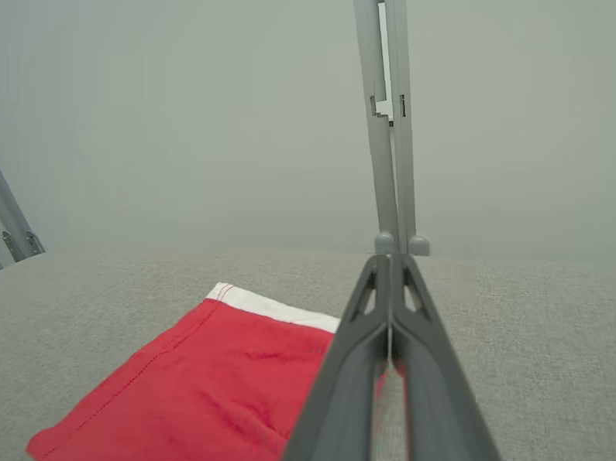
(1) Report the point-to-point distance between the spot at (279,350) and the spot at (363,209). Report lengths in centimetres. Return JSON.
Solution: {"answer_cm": 52.9}
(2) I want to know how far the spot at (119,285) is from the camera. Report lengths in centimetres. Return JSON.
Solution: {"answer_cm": 46.6}
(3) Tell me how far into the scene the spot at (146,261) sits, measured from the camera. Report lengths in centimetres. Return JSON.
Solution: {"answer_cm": 52.3}
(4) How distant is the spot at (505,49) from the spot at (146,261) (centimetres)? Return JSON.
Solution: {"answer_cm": 58.5}
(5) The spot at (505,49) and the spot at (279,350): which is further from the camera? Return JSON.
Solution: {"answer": "spot at (505,49)"}
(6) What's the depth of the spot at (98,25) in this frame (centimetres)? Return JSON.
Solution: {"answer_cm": 80.8}
